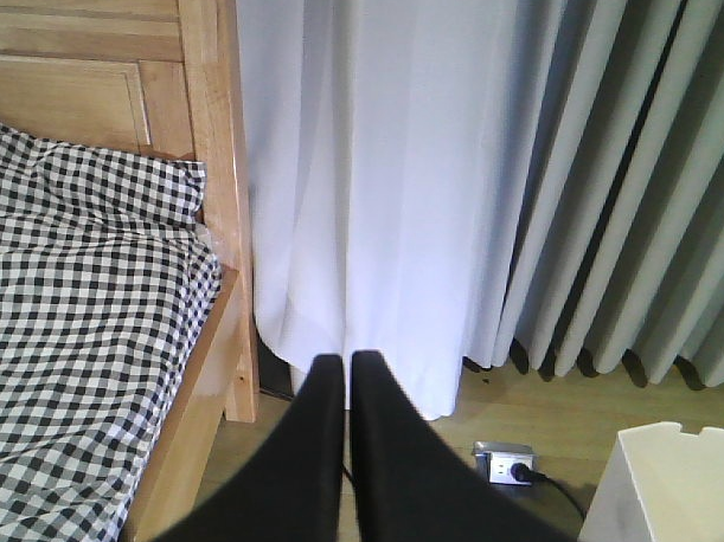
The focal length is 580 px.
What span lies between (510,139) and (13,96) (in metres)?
0.810

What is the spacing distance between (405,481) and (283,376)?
127.5 centimetres

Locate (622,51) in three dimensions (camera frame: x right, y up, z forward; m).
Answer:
(0.442, 0.374, 1.003)

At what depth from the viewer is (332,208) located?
101.8 cm

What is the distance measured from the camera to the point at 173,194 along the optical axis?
0.890 metres

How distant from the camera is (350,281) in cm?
104.2

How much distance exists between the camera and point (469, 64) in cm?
89.4

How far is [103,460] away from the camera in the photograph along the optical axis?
1.909 ft

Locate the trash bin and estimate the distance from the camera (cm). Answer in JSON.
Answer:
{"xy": [667, 485], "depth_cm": 77.3}

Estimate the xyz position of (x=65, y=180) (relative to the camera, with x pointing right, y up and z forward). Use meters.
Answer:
(-0.433, 0.133, 0.850)

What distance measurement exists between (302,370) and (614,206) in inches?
26.31

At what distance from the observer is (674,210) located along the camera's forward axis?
1143 millimetres

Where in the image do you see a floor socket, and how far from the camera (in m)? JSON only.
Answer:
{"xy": [504, 464], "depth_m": 1.199}

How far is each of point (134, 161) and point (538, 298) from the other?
89.4 centimetres

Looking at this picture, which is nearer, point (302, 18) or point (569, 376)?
point (302, 18)

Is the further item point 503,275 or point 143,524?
point 503,275

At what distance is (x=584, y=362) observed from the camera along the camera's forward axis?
1475 mm

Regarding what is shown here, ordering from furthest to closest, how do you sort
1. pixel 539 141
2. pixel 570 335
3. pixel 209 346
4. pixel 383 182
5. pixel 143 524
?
pixel 570 335 → pixel 539 141 → pixel 383 182 → pixel 209 346 → pixel 143 524

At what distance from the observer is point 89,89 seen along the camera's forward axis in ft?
2.767
